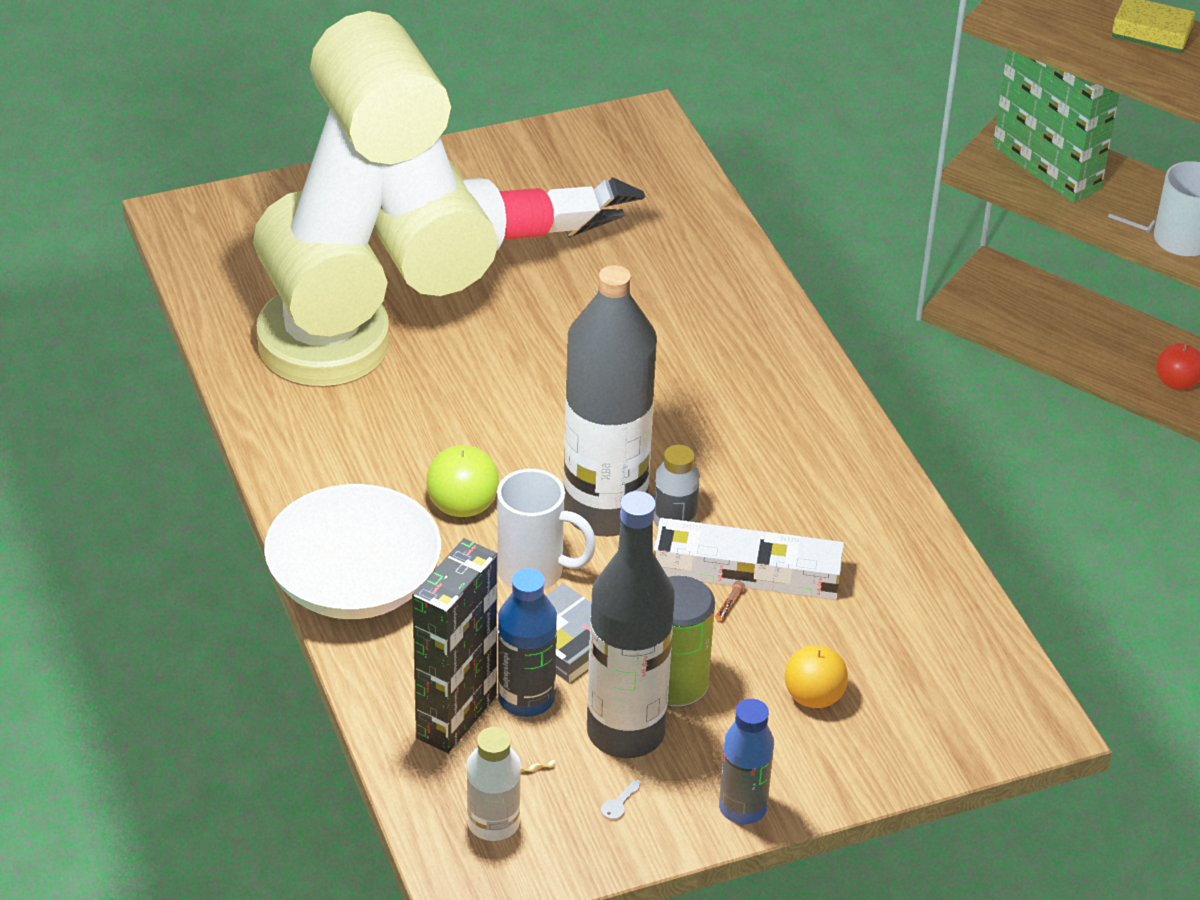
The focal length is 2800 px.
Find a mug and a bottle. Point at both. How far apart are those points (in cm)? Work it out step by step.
Mug: at (536, 527), depth ≈ 275.1 cm
Bottle: at (677, 486), depth ≈ 283.5 cm
Offset across the image ≈ 14.6 cm
Depth offset = 283.5 - 275.1 = 8.4 cm
Distance = √(offset across the image² + depth offset²) = √(14.6² + 8.4²) = 16.8 cm
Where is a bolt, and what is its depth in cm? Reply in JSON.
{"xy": [730, 600], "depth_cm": 280.0}
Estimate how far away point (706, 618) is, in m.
2.631
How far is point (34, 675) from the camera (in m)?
3.682
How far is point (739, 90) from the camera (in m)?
4.680
